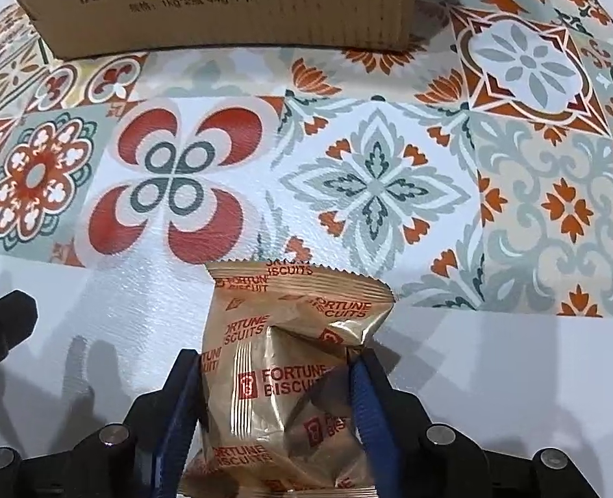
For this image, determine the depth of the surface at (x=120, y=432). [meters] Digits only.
0.069

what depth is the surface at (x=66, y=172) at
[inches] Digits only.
7.2

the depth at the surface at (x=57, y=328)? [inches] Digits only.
5.9

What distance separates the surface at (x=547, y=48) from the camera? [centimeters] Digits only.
19.3

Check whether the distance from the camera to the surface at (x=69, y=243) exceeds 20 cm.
No

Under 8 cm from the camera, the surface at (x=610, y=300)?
No

